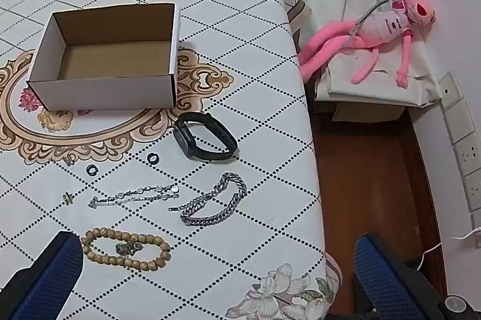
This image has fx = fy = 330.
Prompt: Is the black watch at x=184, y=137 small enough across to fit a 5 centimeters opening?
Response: no

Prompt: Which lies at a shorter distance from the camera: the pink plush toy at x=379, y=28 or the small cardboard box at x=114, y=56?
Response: the small cardboard box

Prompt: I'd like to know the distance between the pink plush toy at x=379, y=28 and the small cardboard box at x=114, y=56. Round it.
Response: 69 centimeters

